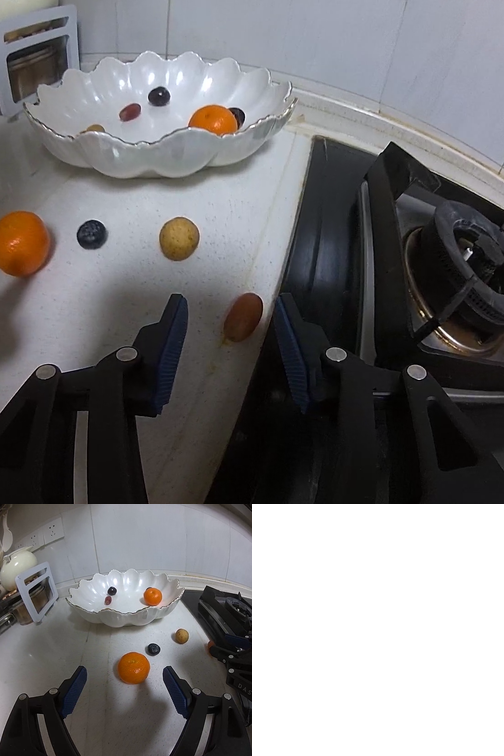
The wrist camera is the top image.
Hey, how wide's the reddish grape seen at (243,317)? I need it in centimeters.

Roughly 2 cm.

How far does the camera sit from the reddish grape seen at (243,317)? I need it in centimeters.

14 cm or so.

